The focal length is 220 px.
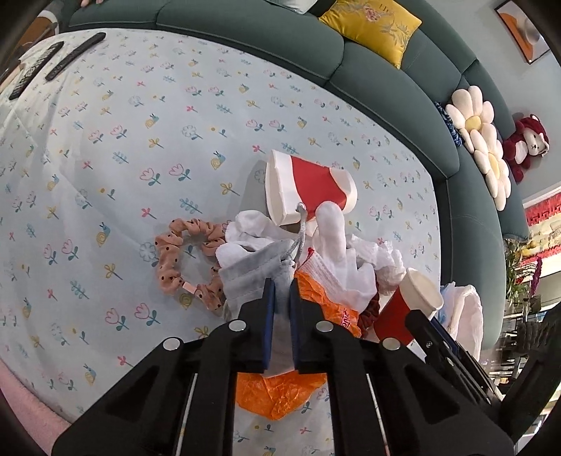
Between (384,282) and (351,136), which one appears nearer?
(384,282)

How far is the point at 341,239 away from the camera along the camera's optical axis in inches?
6.93

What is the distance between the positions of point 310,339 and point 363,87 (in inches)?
29.95

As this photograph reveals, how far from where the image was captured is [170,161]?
0.189m

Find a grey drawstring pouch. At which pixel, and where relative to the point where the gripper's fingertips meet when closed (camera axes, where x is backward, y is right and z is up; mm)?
[252,276], offset (-2, -17, 4)

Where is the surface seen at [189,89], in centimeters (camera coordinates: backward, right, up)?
(-22.0, -11.9, 17.9)

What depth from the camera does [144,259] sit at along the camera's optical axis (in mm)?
156

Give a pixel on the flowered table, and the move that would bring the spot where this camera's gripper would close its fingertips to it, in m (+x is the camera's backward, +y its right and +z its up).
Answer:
[140, 122], offset (-0.053, -0.158, 0.152)

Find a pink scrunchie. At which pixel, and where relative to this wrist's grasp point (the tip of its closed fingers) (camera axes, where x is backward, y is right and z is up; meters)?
(182, 259), offset (-0.039, -0.084, 0.007)

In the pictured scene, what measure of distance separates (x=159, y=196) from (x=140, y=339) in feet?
0.422

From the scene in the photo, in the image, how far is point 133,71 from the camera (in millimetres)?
193

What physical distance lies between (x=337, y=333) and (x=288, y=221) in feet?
0.398

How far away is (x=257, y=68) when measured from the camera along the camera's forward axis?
28.0cm

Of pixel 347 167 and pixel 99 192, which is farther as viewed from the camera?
pixel 347 167

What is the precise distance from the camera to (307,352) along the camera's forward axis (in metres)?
0.069

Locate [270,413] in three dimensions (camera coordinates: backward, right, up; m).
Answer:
(-0.125, -0.009, -0.149)

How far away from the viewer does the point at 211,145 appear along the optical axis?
211 millimetres

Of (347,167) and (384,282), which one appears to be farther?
(347,167)

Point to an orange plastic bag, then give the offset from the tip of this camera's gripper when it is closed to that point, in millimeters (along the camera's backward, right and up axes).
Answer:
(274,392), offset (-7, -6, -99)

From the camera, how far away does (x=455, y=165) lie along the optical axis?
0.706 meters

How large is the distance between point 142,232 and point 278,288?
0.131 meters
